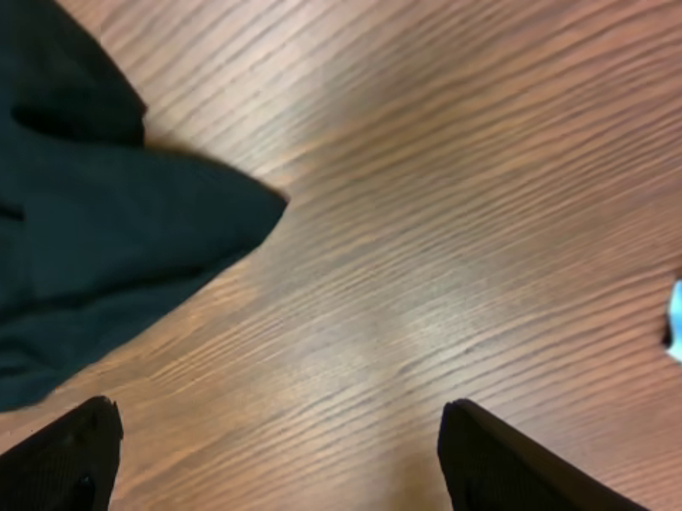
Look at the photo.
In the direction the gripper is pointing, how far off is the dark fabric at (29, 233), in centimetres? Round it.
Approximately 21 cm
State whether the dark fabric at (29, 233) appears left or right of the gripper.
Left
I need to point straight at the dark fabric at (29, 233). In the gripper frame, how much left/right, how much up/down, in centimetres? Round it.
Left 17 cm and down 5 cm
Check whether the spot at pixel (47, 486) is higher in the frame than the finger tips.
No
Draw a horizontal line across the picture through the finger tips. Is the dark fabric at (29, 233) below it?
No
